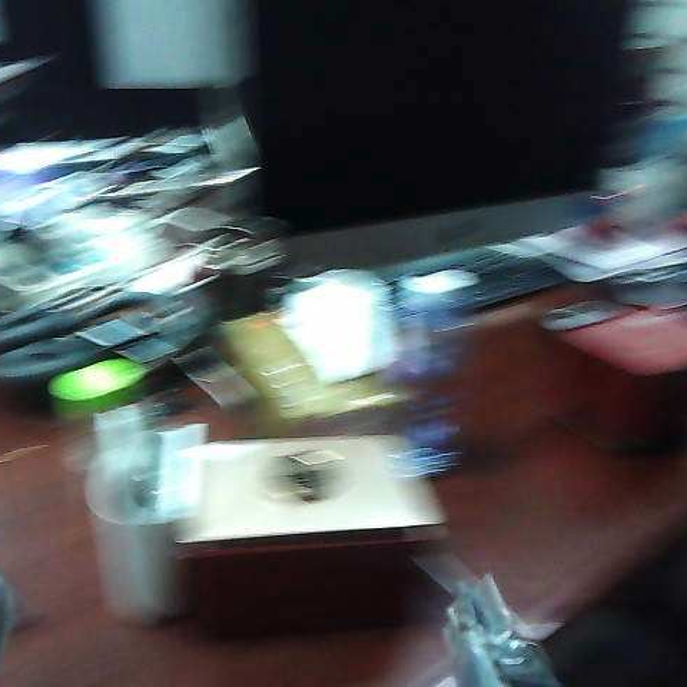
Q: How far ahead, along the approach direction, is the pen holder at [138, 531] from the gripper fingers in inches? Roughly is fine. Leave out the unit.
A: 9
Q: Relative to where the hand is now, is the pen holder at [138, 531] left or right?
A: left
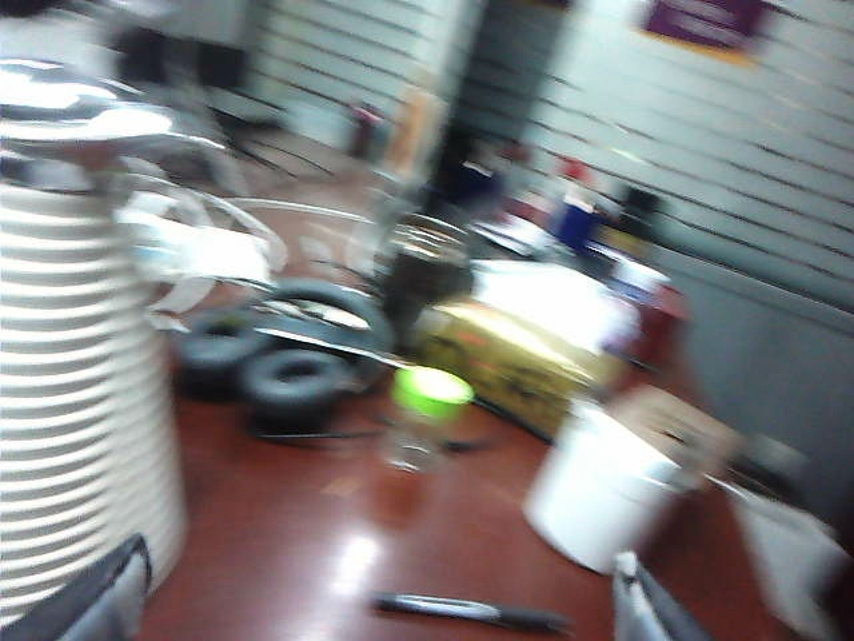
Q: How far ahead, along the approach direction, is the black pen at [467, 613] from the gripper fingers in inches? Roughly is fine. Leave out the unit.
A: 8
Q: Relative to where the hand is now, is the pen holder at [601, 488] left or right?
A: right
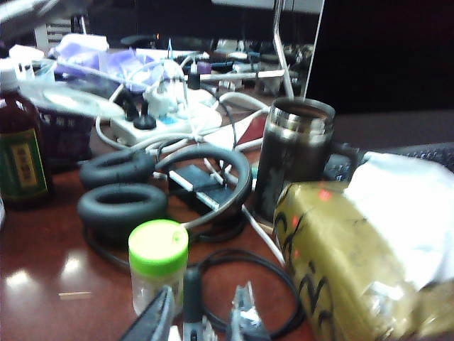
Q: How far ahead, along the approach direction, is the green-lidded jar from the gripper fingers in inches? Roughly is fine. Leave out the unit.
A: 5
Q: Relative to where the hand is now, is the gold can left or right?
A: right
